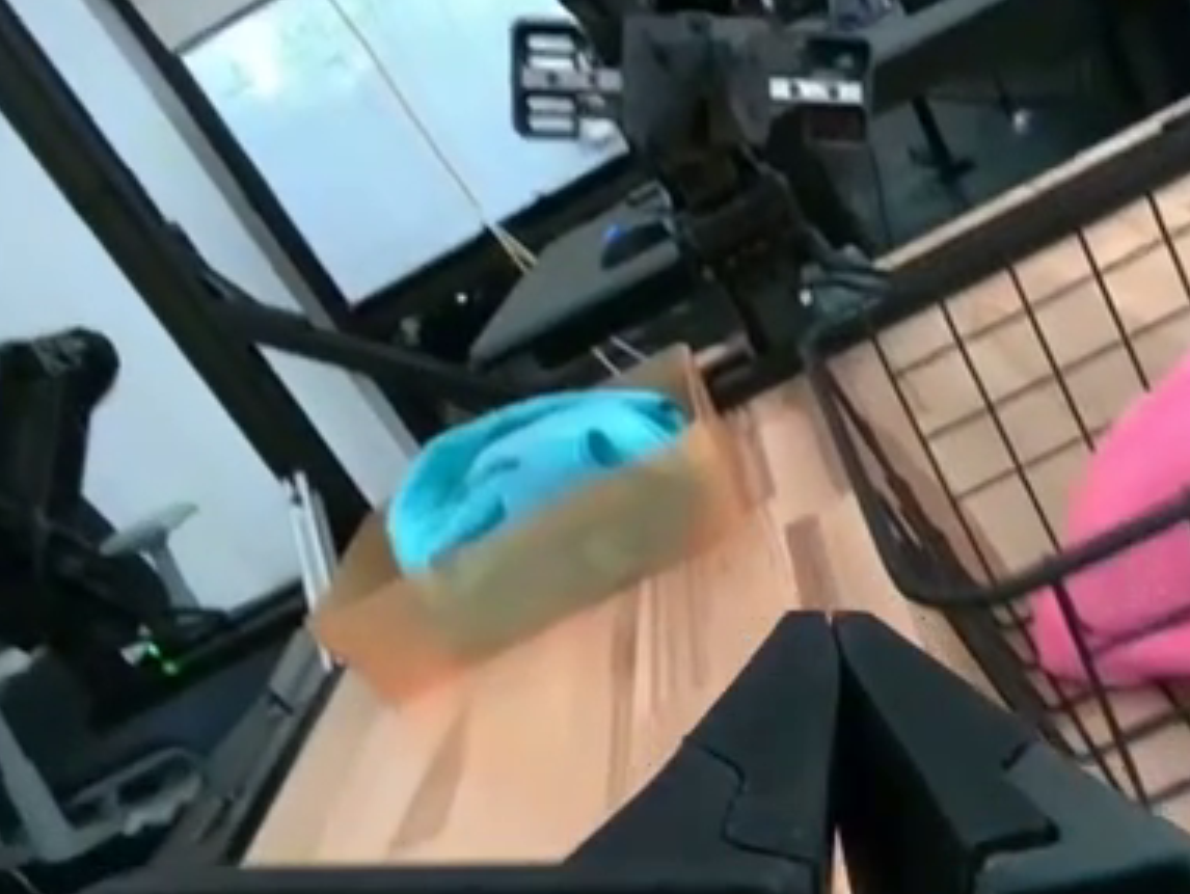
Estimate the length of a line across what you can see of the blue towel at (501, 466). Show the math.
True size: about 17.6 cm
Opposite edges: (391, 523), (647, 393)
Apparent size = sqrt((647 - 391)^2 + (523 - 393)^2) = 287 px
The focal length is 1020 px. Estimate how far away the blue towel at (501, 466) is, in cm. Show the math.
Distance = focal length * true size / apparent size = 1020 * 17.6 / 287 = 62.6 cm
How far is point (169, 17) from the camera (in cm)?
327.6
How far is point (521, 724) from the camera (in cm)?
50.8
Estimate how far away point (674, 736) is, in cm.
43.1
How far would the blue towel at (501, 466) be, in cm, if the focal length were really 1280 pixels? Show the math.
Distance = focal length * true size / apparent size = 1280 * 17.6 / 287 = 78.5 cm
